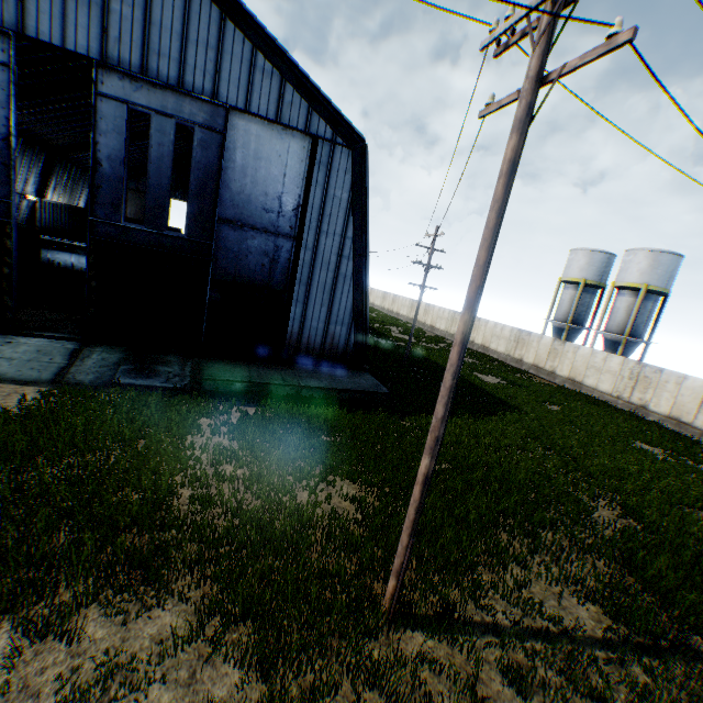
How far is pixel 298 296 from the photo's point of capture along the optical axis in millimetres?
17438

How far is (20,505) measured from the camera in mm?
6309

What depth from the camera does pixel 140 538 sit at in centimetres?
659

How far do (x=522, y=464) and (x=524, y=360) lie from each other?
2341 cm

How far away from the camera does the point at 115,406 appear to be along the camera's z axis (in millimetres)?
10820

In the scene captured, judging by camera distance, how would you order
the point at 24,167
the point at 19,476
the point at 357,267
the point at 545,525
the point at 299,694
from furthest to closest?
the point at 24,167 > the point at 357,267 > the point at 545,525 > the point at 19,476 > the point at 299,694

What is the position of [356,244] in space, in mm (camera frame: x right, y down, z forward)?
(248, -5380, 17656)

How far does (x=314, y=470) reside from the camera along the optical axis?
33.3 ft

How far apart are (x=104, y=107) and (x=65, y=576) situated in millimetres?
15445

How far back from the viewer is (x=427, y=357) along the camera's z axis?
28.9 metres

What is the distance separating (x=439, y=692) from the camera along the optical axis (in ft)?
17.1

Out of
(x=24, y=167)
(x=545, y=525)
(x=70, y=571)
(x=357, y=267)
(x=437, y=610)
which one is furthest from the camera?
(x=24, y=167)

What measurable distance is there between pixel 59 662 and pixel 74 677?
31 cm

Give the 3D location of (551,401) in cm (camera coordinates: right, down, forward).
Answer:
(1302, 325, 2283)

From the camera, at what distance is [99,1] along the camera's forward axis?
12.5 metres

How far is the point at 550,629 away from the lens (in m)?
6.64

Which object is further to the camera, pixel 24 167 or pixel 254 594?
pixel 24 167

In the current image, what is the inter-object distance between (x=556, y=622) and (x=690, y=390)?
74.5ft

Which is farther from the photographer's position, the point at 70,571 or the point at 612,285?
the point at 612,285

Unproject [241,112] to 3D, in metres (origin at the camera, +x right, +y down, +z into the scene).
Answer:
(-4.60, -9.95, 14.64)

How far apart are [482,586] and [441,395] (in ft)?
14.9

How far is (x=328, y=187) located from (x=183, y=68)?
22.9ft
